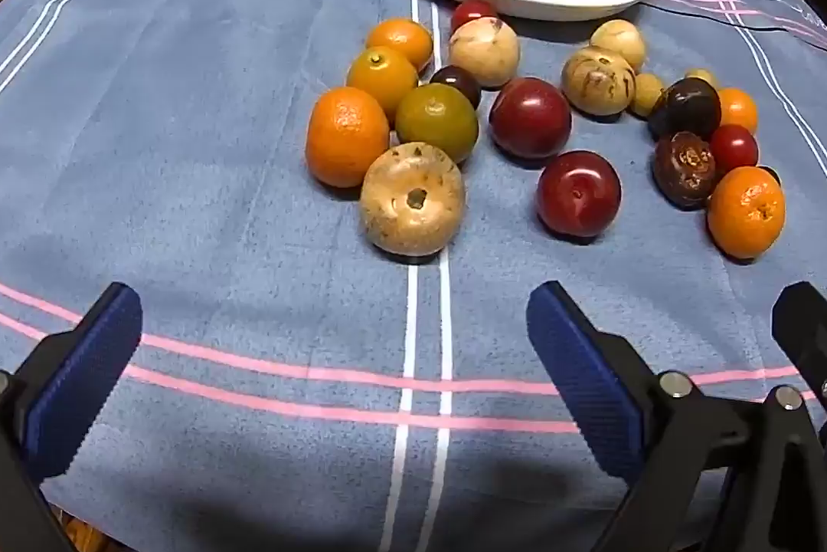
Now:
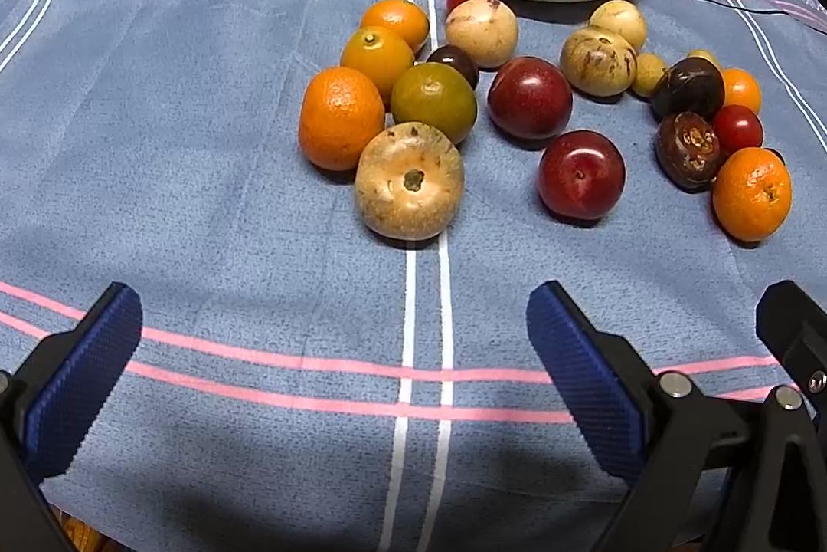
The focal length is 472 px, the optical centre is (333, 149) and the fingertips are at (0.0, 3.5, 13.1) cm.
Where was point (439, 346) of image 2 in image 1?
[439, 358]
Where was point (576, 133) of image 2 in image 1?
[575, 153]
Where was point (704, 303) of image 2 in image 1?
[696, 319]
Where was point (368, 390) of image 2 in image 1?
[371, 399]
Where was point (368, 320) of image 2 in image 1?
[372, 332]
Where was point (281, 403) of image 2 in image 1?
[287, 411]
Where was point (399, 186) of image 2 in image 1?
[403, 204]
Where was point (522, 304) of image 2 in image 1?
[520, 317]
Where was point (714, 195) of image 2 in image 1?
[708, 213]
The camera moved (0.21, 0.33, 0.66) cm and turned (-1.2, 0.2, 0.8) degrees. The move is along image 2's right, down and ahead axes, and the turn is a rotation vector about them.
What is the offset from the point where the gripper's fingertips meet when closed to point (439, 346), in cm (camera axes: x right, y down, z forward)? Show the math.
In image 1: (439, 358)
Lens distortion: too large to triangulate
Estimated depth ≈ 14.9 cm
Right of the camera ≈ 3.7 cm
Down from the camera ≈ 6.8 cm
From the fingertips = (right, down, depth) - fingertips = (3.7, 6.8, 14.9) - (0.0, 3.5, 13.1) = (3.7, 3.3, 1.8) cm
Between the fingers? no
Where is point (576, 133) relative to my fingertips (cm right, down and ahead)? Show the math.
In image 1: (575, 153)
Lens distortion: too large to triangulate
Estimated depth ≈ 18.0 cm
Right of the camera ≈ 10.3 cm
Down from the camera ≈ -0.7 cm
From the fingertips = (right, down, depth) - fingertips = (10.3, -0.7, 18.0) - (0.0, 3.5, 13.1) = (10.3, -4.2, 4.9) cm
Between the fingers? no
